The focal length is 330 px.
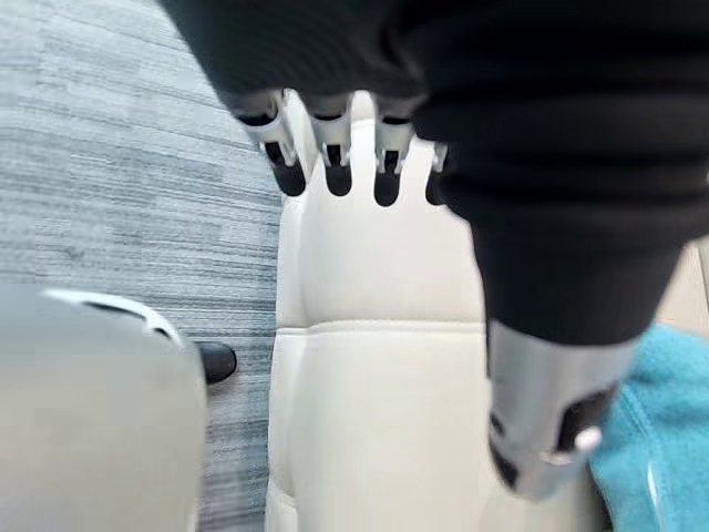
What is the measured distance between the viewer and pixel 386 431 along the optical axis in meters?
0.242

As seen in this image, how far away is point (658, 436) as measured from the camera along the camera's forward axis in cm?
23.3

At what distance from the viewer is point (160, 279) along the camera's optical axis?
50.0cm

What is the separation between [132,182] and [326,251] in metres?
0.382

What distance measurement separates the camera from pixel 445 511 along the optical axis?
219 millimetres

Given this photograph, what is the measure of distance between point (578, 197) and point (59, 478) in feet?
0.733

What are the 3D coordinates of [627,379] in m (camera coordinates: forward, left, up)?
(0.259, -0.205, -0.080)

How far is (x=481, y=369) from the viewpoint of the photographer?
243 mm

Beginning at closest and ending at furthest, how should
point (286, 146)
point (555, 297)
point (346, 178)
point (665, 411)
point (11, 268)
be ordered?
1. point (555, 297)
2. point (286, 146)
3. point (346, 178)
4. point (665, 411)
5. point (11, 268)

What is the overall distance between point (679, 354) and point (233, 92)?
32.5cm

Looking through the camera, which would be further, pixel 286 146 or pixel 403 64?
pixel 286 146

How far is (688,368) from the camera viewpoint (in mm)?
237

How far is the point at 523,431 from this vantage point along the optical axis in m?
0.066

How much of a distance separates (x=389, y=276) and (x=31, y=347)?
0.218 m

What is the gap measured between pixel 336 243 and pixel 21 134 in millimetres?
526

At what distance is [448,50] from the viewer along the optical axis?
45 mm

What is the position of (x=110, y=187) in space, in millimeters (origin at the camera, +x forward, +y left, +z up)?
(506, 382, 134)

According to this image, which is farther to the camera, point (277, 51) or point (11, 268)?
point (11, 268)

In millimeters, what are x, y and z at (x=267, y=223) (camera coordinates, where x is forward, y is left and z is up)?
(568, 163, 91)

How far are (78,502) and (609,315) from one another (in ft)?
0.739

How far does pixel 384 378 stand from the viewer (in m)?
0.253

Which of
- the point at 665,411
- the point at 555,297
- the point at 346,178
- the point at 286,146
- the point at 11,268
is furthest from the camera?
the point at 11,268
